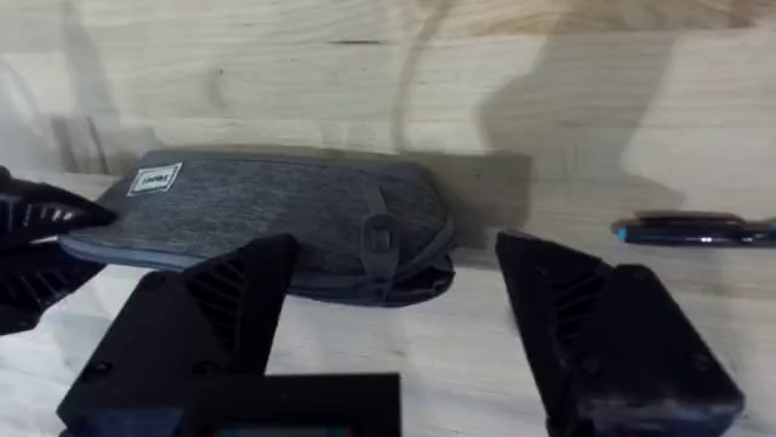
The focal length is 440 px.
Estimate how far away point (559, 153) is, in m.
0.24
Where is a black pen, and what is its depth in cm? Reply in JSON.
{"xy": [696, 228], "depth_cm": 22.9}
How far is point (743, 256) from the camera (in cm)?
23.3
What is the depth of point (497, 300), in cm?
28.2
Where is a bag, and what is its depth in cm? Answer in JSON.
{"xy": [268, 219], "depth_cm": 23.1}
